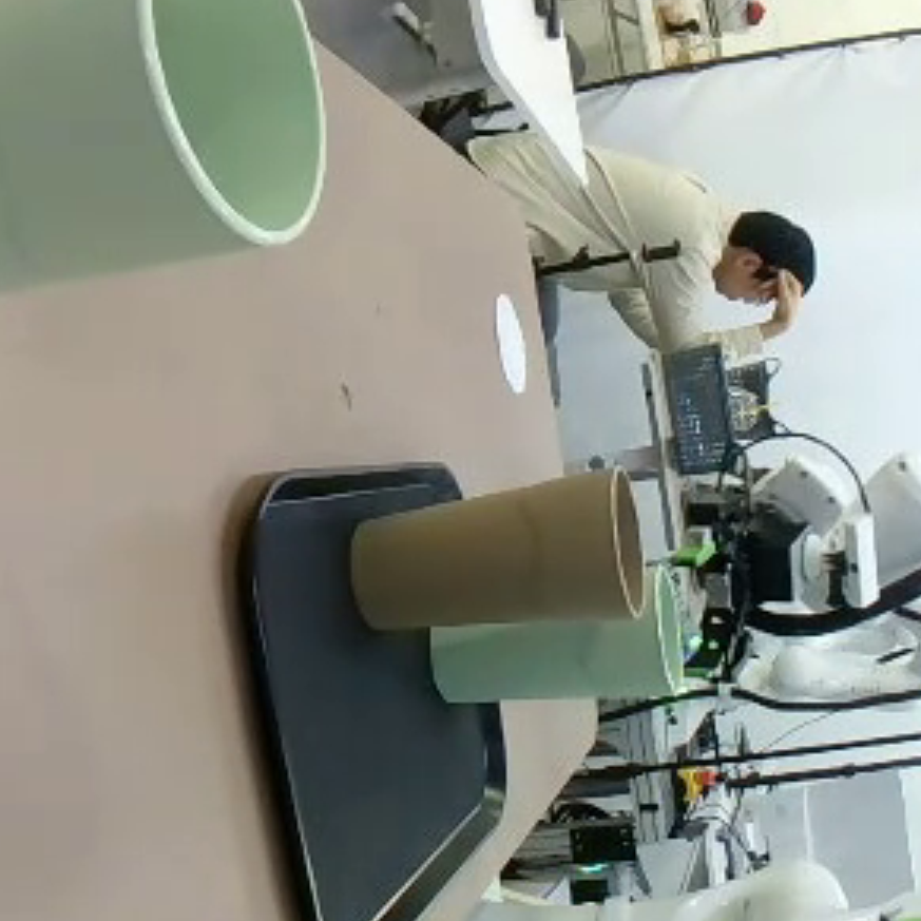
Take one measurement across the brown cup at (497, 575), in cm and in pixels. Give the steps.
Physical size ≈ 6.9 cm
Edges: (494, 496), (500, 623)
Apparent size = √((500 − 494)² + (623 − 496)²) = 127 px
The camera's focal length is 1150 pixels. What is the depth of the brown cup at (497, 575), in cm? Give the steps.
Depth = focal length × physical size / apparent size = 1150 × 6.9 / 127 = 62.5 cm
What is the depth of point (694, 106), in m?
3.427
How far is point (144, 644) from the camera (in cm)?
43.7
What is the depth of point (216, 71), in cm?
25.8
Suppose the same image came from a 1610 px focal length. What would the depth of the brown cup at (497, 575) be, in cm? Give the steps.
Depth = focal length × physical size / apparent size = 1610 × 6.9 / 127 = 87.5 cm
